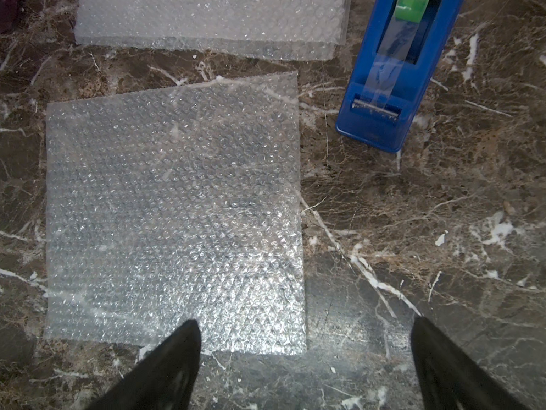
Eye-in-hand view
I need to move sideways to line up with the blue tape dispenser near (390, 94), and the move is 5.6 cm to the right.
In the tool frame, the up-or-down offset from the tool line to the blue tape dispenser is 7.3 cm up.
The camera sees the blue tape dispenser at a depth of 16.0 cm.
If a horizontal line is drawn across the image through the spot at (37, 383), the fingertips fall above it.
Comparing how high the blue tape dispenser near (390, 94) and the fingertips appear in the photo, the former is higher.
